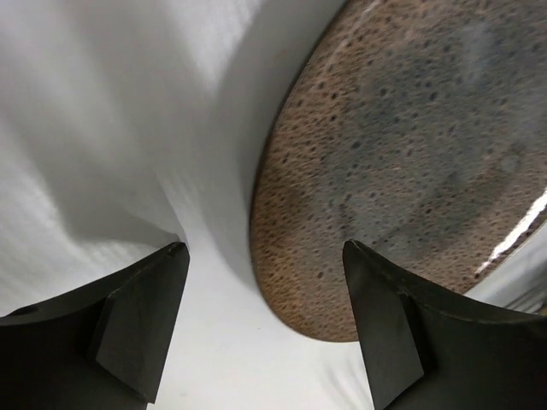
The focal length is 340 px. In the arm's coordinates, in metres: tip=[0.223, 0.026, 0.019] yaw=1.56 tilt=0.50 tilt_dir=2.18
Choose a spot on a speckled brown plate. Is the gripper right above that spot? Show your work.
Speckled brown plate: pixel (407, 147)
Spot straight below the gripper: (262, 246)
Offset right in the image ~ 0.074 m
Offset up in the image ~ 0.033 m
Image right, in the arm's axes = (cos(yaw), sin(yaw)) = (cos(1.56), sin(1.56)) = (0.011, 1.000)
Image up, in the arm's axes = (-sin(yaw), cos(yaw)) = (-1.000, 0.011)
Move = offset right * image right + offset up * image up = 0.074 * (0.011, 1.000) + 0.033 * (-1.000, 0.011) = (-0.032, 0.074) m
New position = tip + move = (0.223, 0.026) + (-0.032, 0.074) = (0.191, 0.100) m
Distance to move = sqrt((-0.032)**2 + 0.074**2) = 0.081 m
Lined up (within 0.02 m)? 0.081 >= 0.02, so no
